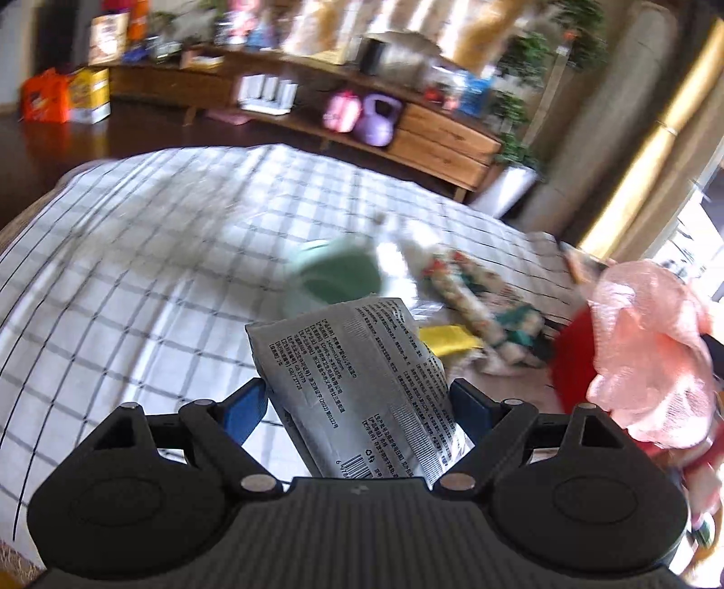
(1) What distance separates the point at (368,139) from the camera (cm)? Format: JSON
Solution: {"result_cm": 153.1}
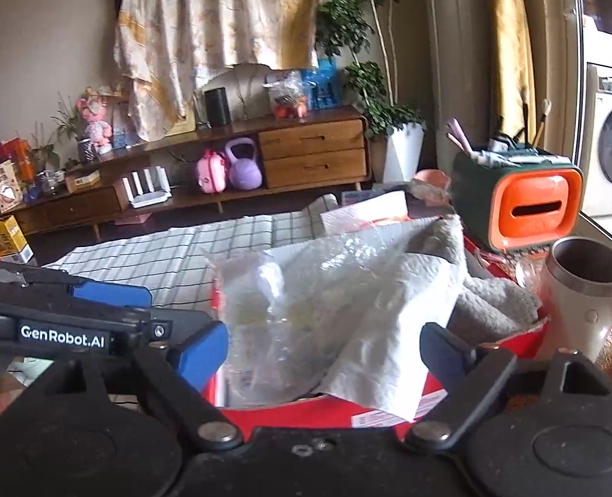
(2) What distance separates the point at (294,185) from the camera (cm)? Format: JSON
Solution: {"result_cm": 176.6}
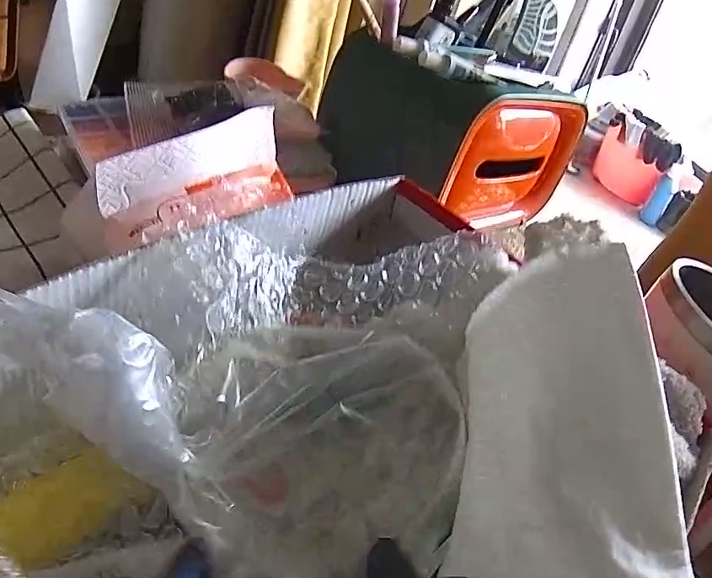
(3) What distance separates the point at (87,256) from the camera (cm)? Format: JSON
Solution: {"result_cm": 31.6}
